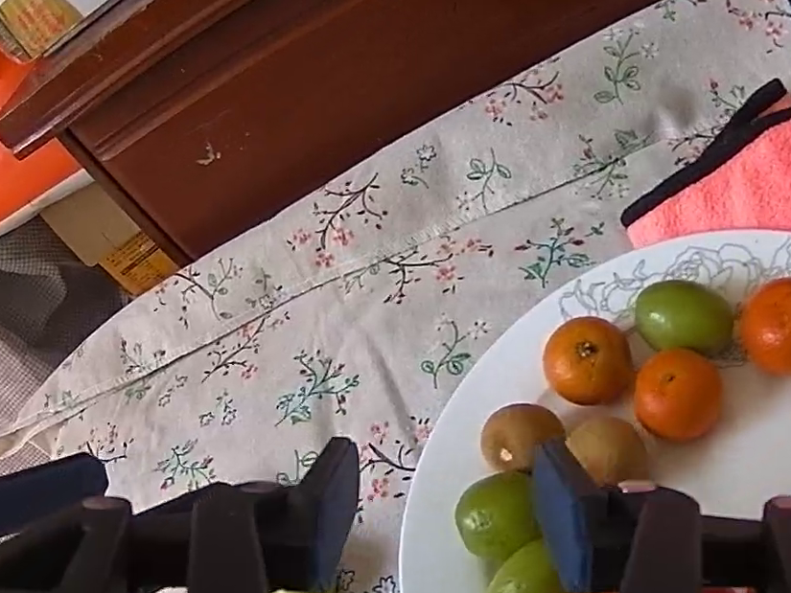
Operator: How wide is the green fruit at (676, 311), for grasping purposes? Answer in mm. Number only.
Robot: 23
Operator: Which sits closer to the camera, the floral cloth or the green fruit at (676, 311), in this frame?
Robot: green fruit
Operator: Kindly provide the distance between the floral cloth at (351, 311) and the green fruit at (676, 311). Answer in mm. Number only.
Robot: 183
